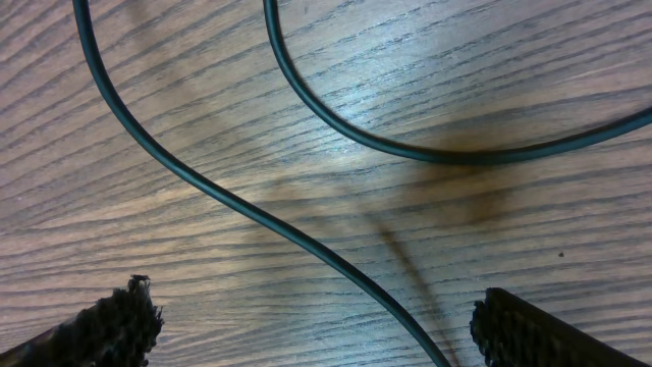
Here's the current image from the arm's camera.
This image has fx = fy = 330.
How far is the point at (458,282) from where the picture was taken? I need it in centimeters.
13.0 centimeters
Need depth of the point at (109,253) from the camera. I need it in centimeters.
16.9 centimeters
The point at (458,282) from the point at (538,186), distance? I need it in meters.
0.047 meters
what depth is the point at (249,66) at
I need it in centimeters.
13.3 centimeters
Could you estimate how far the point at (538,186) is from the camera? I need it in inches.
4.6 inches
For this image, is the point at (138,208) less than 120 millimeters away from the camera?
no
